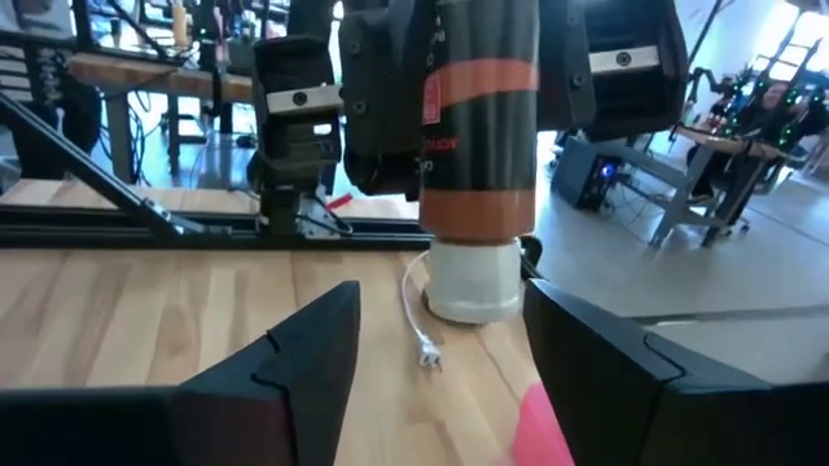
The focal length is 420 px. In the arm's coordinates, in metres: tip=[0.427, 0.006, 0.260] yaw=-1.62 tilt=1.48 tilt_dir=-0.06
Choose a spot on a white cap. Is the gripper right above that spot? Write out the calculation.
White cap: pixel (473, 280)
Spot straight below the gripper: below the image
Error right in the image ≈ 0.007 m
Error up in the image ≈ 0.008 m
Image right, in the arm's axes = (cos(yaw), sin(yaw)) = (cos(-1.62), sin(-1.62)) = (-0.049, -0.999)
Image up, in the arm's axes = (-sin(yaw), cos(yaw)) = (0.999, -0.049)
Move = error right × image right + error up × image up = 0.007 × (-0.049, -0.999) + 0.008 × (0.999, -0.049) = (0.008, -0.007) m
New position = tip + move = (0.427, 0.006) + (0.008, -0.007) = (0.435, -0.001) m
Length of the move = √(0.008² + (-0.007)²) = 0.011 m
Lined up (within 0.02 m)? 0.011 < 0.02, so yes
